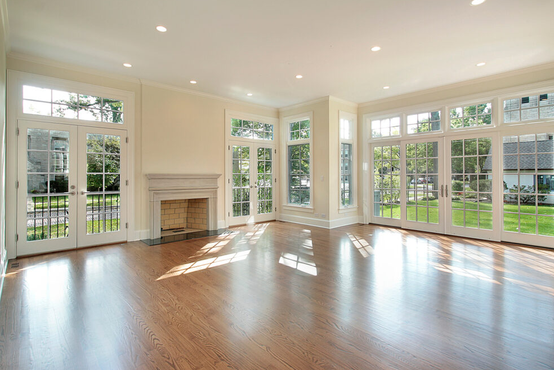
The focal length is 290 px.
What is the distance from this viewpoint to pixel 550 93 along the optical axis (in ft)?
15.6

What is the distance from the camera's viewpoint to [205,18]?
3.37 metres

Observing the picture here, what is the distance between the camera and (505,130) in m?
5.11

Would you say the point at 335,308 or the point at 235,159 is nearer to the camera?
the point at 335,308

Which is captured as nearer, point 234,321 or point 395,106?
point 234,321

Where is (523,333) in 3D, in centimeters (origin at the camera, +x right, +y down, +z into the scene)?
(188, 113, 216)

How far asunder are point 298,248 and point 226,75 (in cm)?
333

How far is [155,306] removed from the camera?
267 cm

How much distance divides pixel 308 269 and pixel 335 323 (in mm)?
1374

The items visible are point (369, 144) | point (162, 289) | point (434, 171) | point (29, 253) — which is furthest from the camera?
point (369, 144)

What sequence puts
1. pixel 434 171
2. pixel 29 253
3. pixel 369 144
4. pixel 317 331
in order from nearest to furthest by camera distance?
pixel 317 331, pixel 29 253, pixel 434 171, pixel 369 144

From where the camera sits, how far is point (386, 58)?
4446mm

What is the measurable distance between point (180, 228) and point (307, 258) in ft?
11.8

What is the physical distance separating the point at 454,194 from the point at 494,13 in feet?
11.4

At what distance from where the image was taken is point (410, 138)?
6.36 m

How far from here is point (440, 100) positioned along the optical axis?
5874 mm

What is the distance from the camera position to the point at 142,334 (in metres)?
2.19

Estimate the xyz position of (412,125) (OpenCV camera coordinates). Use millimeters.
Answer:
(3035, -1330, 6382)

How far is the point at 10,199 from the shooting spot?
4184 millimetres

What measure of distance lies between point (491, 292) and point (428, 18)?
10.2 feet

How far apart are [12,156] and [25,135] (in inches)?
14.3

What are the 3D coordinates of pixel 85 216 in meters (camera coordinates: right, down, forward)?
(-3.22, 0.52, 4.84)

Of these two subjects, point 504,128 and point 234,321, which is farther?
point 504,128
